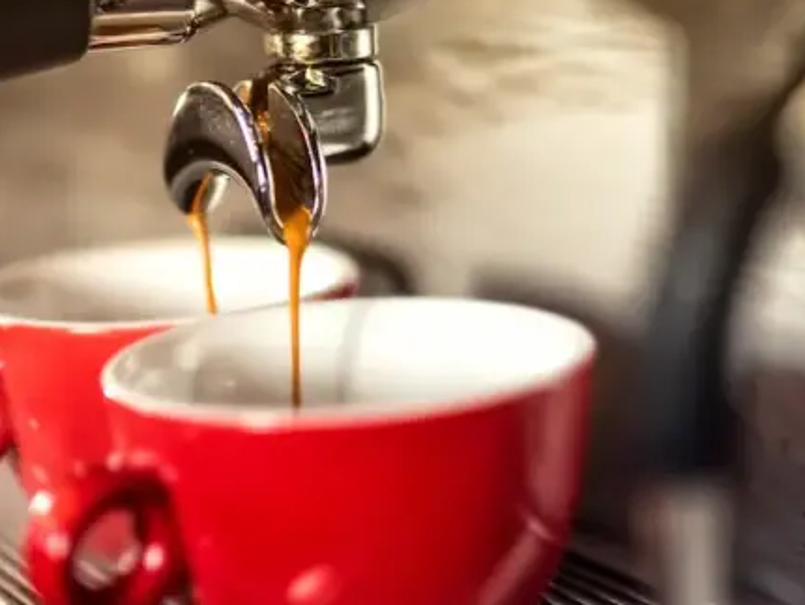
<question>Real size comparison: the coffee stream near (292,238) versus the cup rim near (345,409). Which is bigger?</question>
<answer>The cup rim.</answer>
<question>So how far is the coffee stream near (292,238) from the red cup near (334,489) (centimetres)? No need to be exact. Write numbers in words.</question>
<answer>Six centimetres.</answer>
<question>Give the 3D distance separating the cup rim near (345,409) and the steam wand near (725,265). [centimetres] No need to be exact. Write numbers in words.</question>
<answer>Ten centimetres.</answer>
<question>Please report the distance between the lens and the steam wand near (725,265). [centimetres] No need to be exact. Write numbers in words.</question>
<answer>Fifty centimetres.</answer>
